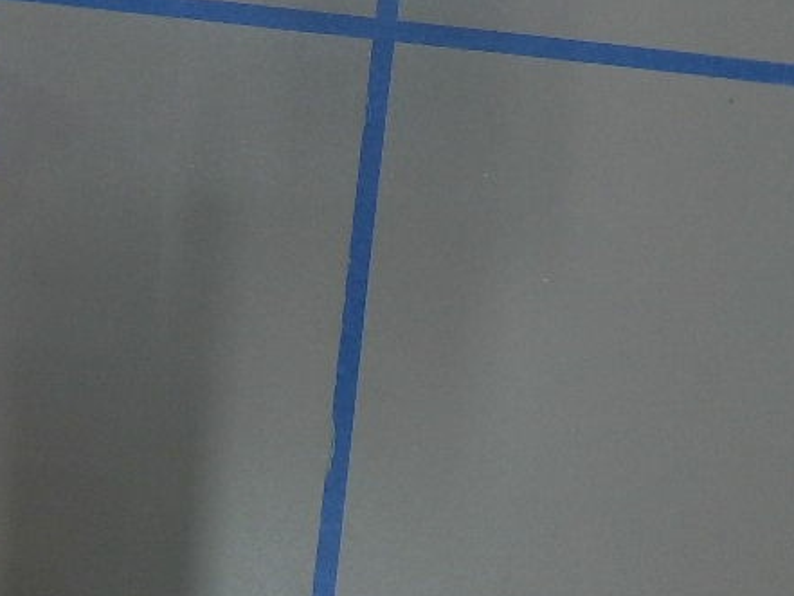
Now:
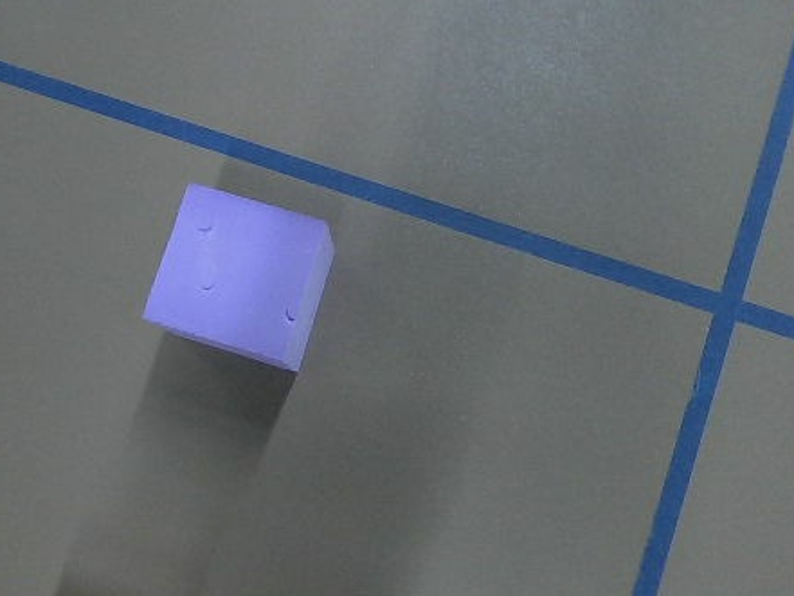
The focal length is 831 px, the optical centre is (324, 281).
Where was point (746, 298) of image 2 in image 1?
[401, 18]
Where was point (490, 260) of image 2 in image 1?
[148, 33]
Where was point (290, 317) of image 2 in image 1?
out of view
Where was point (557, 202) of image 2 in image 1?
out of view
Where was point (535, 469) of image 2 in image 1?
[232, 226]
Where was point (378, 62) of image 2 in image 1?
out of view
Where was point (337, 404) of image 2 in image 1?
[25, 210]
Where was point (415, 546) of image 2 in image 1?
[130, 327]
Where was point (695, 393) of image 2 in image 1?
[369, 119]
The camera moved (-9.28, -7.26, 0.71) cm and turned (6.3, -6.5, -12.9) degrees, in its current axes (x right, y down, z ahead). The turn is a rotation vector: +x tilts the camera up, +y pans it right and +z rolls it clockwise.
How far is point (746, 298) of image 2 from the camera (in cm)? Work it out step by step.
Match in image 1: (401, 18)
Lens distortion: small
Without the rotation = (401, 18) rotated by (-6.3, 6.5, 12.9) degrees = (540, 144)
Shift in x = 540 - 746 = -206 px
Pixels from centre = 540 - 324 = 216 px
Depth = (focal length * move right - pixels from centre * move ahead) / shift = (831 * (-9.28) - 216 * 0.71) / (-206) = (-7711.68 - 153.36) / (-206) = -7865.04 / (-206) = 38.2 cm
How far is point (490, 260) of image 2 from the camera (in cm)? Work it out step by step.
Match in image 1: (148, 33)
Lens distortion: small
Without the rotation = (148, 33) rotated by (-6.3, 6.5, 12.9) degrees = (294, 111)
Shift in x = 294 - 490 = -196 px
Pixels from centre = 294 - 324 = -30 px
Depth = (focal length * move right - pixels from centre * move ahead) / shift = (831 * (-9.28) - (-30) * 0.71) / (-196) = (-7711.68 - (-21.3)) / (-196) = -7690.38 / (-196) = 39.2 cm
